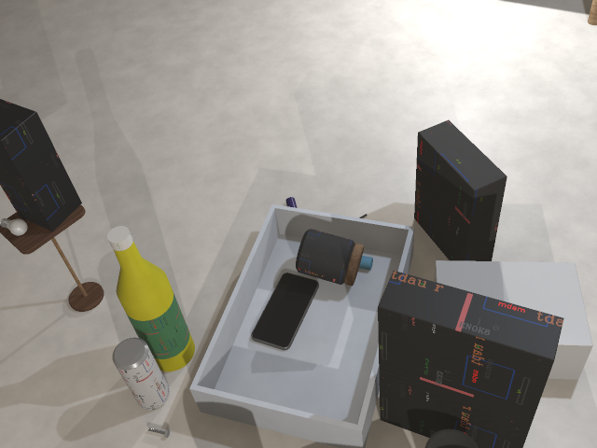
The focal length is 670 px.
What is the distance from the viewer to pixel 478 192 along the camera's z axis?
1.01 meters

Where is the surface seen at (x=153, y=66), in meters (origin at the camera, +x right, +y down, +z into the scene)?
(-0.364, -0.395, 1.679)

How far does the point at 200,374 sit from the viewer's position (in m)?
1.00

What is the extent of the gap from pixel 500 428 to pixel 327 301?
377 millimetres

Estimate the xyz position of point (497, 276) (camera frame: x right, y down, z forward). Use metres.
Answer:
(0.307, 0.081, 1.032)

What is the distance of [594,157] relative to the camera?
4.319 feet

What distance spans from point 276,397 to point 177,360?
171mm

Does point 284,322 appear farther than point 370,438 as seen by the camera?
Yes

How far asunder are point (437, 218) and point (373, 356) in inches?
10.53

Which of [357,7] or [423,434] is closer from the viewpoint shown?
[423,434]

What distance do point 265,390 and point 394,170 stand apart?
535mm

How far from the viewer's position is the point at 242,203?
4.360ft

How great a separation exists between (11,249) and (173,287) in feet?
1.18

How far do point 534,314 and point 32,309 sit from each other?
0.88 m

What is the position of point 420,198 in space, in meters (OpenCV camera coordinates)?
(0.217, -0.046, 1.194)

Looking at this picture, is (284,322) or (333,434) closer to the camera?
(333,434)

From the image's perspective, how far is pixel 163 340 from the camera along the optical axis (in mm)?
1024

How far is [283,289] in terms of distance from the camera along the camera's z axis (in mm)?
1165

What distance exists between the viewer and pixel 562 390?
100.3cm

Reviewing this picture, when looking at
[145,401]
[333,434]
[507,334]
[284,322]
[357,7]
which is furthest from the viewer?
[357,7]

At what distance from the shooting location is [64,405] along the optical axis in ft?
3.51

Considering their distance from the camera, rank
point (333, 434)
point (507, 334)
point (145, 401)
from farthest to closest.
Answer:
point (145, 401) → point (333, 434) → point (507, 334)

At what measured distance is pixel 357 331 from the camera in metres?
1.10
